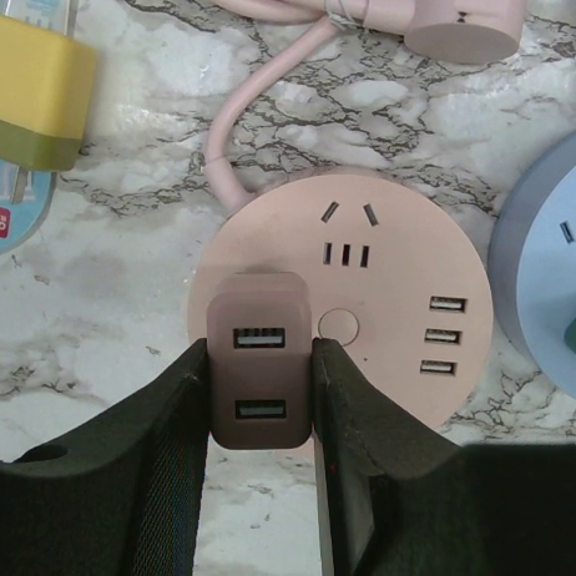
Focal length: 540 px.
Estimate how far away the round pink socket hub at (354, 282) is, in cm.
18.7
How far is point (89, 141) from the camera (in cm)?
20.5
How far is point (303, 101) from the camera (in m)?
0.20
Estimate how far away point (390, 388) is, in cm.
19.5
